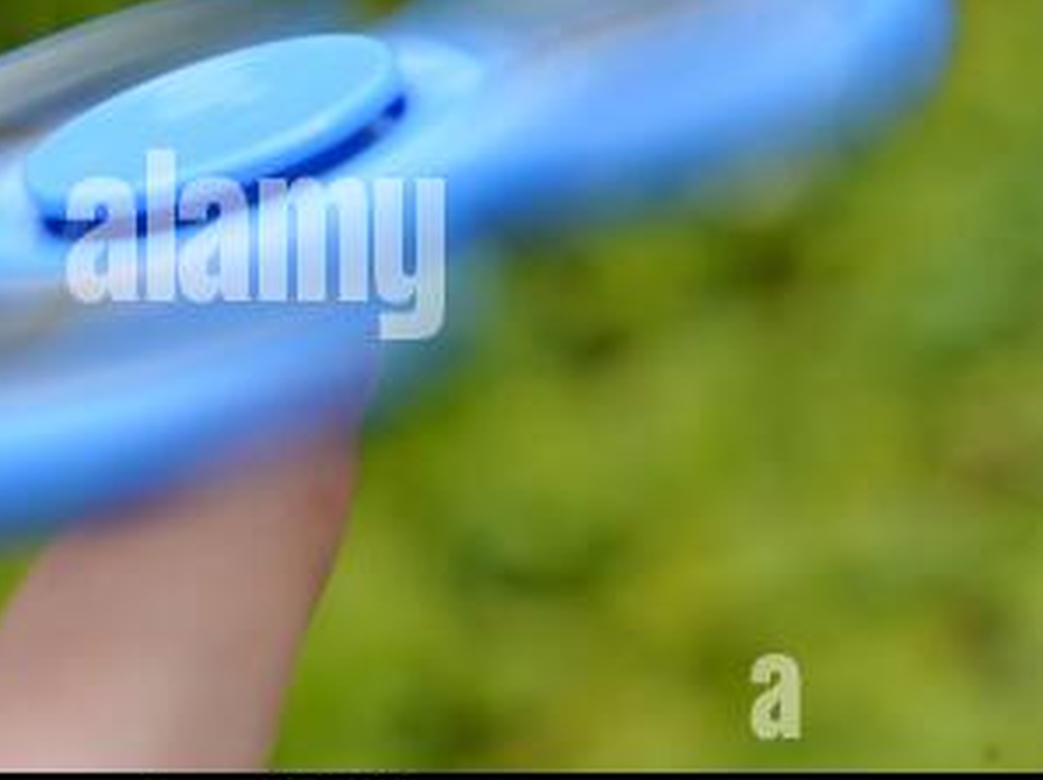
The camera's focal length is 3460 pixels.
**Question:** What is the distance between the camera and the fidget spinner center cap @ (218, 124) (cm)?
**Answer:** About 19.3 centimeters from the camera.

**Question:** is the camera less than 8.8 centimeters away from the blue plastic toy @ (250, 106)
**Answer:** No

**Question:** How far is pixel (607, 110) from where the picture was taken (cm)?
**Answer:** 17.8 centimeters, roughly.

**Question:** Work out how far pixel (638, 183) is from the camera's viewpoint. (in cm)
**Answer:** It's roughly 17.7 centimeters from the lens.

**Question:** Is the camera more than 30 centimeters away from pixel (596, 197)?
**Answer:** No

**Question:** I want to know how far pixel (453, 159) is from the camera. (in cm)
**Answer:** I'd estimate 17.6 centimeters.

